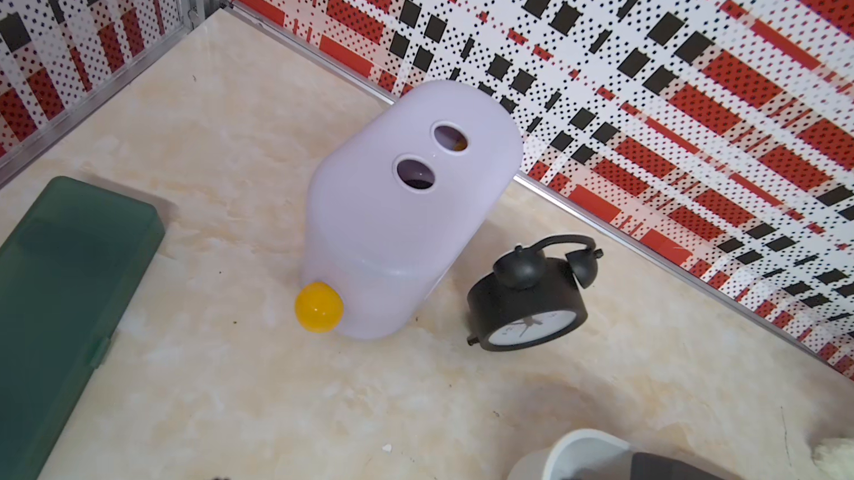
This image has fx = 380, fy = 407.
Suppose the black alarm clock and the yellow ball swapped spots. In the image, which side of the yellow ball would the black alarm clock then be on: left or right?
Left.
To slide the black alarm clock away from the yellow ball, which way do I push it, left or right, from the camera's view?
Right.
